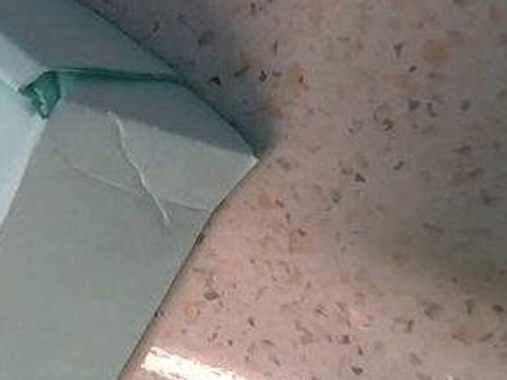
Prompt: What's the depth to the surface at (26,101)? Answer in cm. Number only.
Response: 9.6

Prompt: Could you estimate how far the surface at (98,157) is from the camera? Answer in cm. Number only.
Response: 10.6

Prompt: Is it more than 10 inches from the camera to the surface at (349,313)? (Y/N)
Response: N

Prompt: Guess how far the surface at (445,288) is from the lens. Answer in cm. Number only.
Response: 11.7

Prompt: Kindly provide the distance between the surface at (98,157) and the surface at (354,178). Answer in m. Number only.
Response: 0.045

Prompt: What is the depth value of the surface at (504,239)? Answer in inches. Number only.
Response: 4.4

